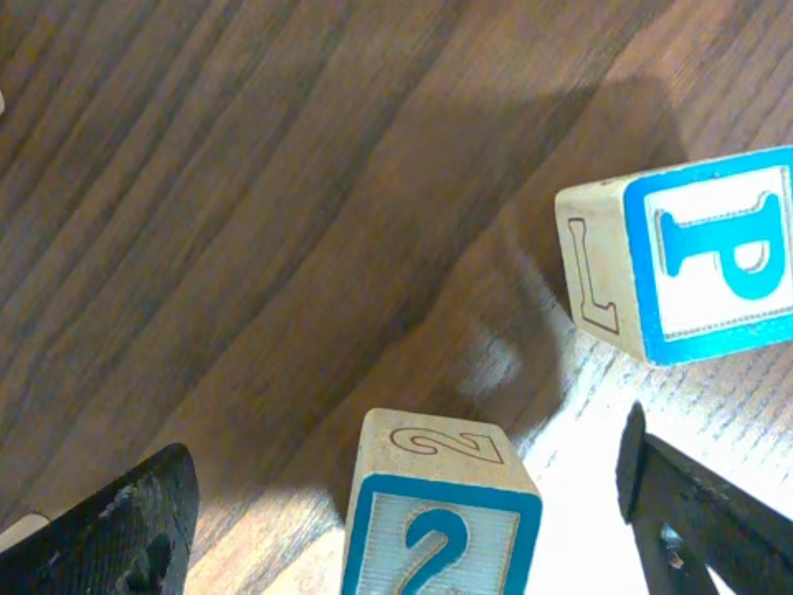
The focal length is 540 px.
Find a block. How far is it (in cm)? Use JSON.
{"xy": [693, 242], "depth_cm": 7.9}
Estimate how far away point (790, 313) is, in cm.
8.1
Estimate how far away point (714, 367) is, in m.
0.115
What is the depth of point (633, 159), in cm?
10.8
